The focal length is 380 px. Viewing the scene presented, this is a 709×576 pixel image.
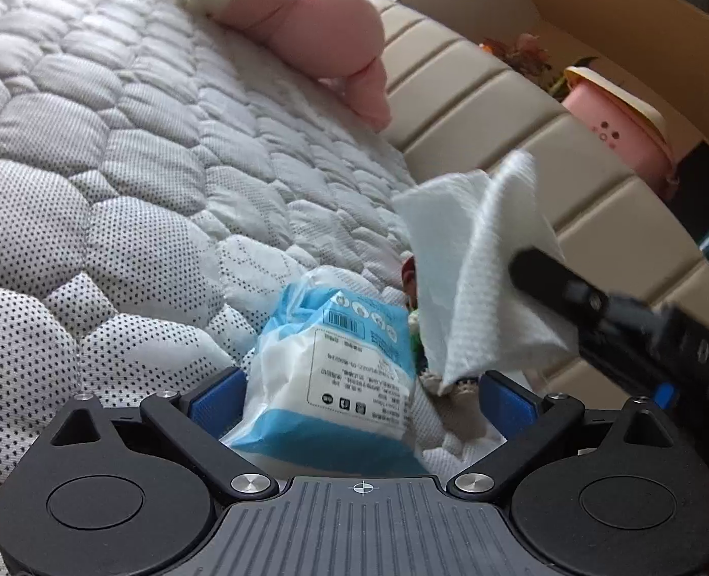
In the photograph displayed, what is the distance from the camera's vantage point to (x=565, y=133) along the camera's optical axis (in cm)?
57.1

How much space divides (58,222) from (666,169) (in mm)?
926

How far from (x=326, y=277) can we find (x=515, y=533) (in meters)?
0.214

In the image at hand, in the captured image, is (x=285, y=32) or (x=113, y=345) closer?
(x=113, y=345)

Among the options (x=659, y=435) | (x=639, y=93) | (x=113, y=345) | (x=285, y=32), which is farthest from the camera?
(x=639, y=93)

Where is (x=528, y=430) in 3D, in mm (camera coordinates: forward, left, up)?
(77, -40, -33)

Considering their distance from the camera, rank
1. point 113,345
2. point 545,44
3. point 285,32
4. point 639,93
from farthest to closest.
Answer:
1. point 545,44
2. point 639,93
3. point 285,32
4. point 113,345

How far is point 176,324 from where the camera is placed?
145 mm

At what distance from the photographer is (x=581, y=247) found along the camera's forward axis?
1.709ft

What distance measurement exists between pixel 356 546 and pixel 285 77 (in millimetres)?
625

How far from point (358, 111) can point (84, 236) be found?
69.2cm

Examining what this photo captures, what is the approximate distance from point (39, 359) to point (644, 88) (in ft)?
5.352

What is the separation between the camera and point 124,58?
0.761 feet

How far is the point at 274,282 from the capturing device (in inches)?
8.13

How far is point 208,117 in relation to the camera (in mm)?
279

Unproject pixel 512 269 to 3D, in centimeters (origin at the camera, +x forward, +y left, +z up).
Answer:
(15.0, -6.6, 0.8)

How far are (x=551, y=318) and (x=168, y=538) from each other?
155 mm

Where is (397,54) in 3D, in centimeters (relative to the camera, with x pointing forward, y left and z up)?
(88.3, -11.3, 62.9)

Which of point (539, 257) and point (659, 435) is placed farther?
point (539, 257)

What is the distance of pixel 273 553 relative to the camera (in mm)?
45

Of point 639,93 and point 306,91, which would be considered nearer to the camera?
point 306,91

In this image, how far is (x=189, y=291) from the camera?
159mm

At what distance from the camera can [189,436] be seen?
0.071 meters
